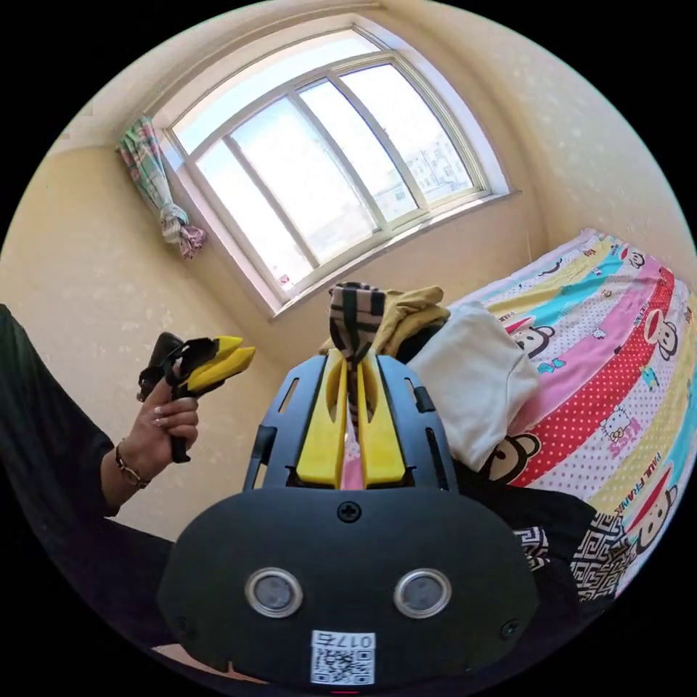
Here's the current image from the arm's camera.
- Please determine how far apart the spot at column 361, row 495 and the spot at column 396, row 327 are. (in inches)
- 15.4 inches
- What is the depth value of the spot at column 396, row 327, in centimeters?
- 41.5 centimeters
